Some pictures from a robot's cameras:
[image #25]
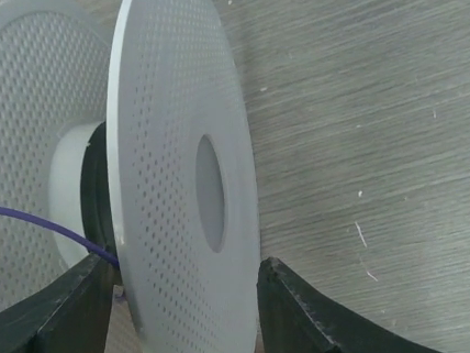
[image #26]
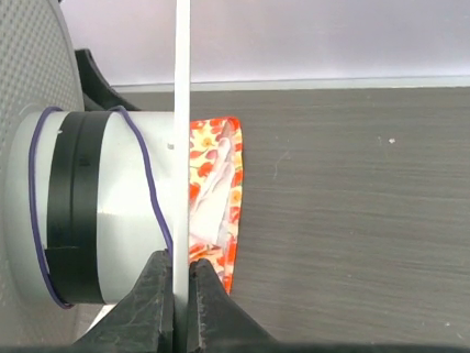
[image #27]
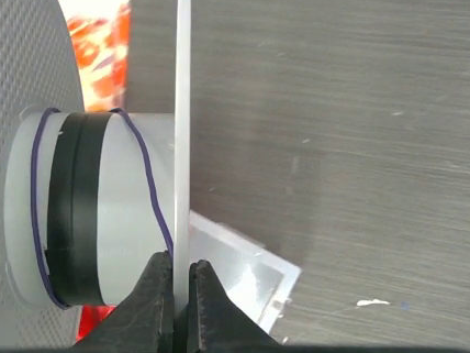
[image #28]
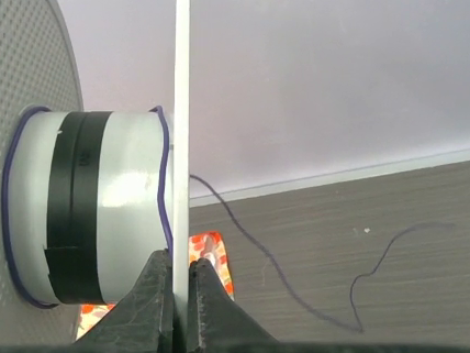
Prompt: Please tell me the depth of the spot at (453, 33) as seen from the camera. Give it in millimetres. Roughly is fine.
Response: 653 mm.

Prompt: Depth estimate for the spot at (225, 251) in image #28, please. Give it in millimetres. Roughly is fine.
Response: 836 mm.

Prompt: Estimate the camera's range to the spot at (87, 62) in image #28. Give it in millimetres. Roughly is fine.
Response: 747 mm.

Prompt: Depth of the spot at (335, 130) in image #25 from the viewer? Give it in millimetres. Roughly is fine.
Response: 308 mm.

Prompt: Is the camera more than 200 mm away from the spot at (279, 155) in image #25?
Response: Yes.

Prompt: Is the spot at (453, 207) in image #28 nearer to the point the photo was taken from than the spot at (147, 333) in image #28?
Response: No.

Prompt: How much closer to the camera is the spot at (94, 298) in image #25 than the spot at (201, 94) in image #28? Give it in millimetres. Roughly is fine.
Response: 653 mm.

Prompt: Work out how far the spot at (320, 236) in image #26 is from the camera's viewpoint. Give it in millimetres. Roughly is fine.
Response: 681 mm.

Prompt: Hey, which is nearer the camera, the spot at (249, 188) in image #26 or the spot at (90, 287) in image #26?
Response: The spot at (90, 287) in image #26.

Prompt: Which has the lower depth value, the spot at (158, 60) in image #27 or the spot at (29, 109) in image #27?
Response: The spot at (29, 109) in image #27.

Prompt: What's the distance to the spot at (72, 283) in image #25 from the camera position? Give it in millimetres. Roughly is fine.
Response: 111 mm.

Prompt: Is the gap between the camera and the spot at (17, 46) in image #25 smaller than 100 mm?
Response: No.

